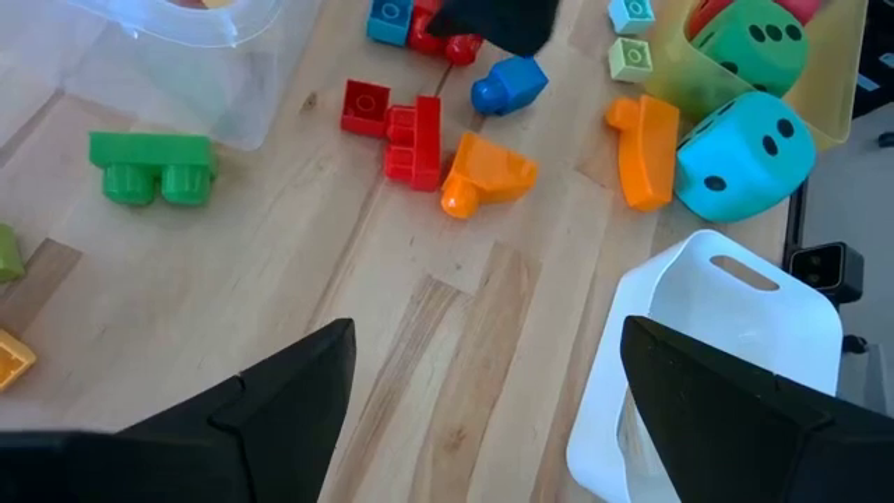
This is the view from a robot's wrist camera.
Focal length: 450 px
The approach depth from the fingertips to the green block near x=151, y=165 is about 17.8 cm.
